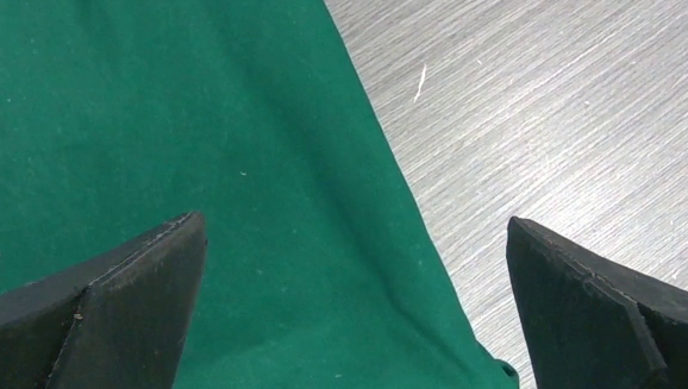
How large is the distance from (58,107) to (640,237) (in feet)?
1.17

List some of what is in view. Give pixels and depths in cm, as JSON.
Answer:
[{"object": "green cloth", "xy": [97, 114], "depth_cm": 26.1}]

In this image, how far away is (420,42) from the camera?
0.33m

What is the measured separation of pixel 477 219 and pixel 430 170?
0.04 meters

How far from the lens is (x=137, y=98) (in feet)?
0.86

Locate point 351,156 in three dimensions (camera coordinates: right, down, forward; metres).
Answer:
(0.004, -0.018, 0.246)

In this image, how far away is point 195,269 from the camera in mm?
146

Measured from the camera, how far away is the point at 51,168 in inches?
10.12

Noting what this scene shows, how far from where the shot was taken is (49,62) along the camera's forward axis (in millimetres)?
253

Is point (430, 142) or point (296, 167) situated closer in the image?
point (296, 167)

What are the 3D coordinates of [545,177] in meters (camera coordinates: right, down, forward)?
(0.132, -0.011, 0.331)

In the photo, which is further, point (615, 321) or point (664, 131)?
point (664, 131)

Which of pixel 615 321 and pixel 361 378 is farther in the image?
pixel 361 378

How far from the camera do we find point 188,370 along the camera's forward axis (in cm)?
25.1

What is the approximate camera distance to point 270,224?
262mm

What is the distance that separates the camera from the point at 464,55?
0.33 meters

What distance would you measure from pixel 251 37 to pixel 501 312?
226mm

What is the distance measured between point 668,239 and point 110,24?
36.3 centimetres
